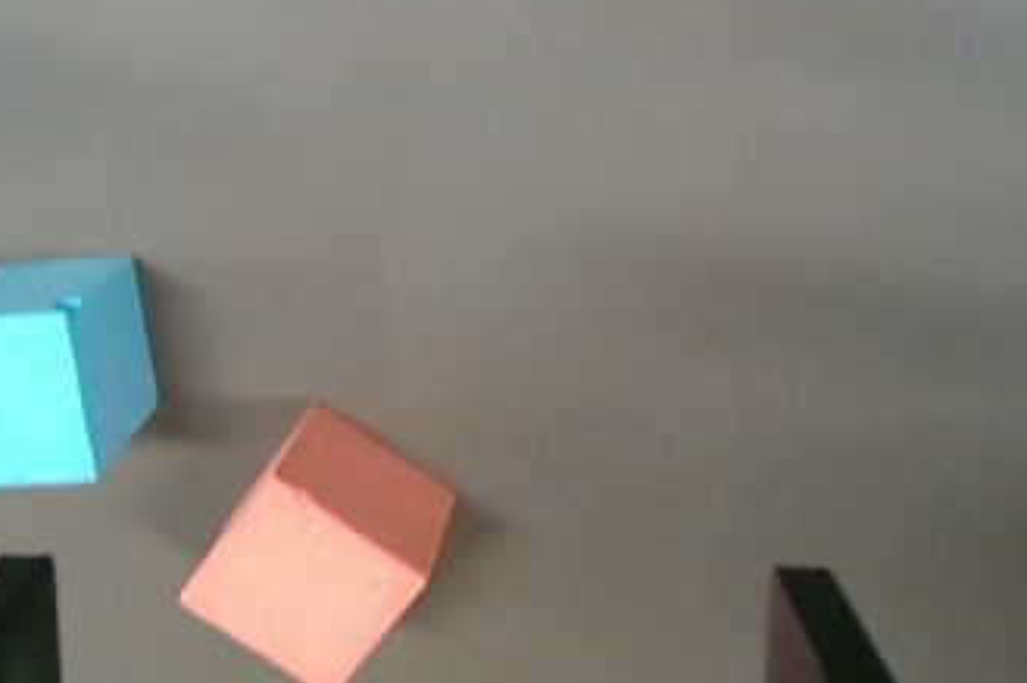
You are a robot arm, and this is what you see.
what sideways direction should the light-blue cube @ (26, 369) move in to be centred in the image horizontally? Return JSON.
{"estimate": "right"}
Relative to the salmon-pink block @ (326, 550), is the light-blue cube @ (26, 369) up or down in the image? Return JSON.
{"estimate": "up"}
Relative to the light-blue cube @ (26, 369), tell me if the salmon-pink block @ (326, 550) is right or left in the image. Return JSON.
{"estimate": "right"}
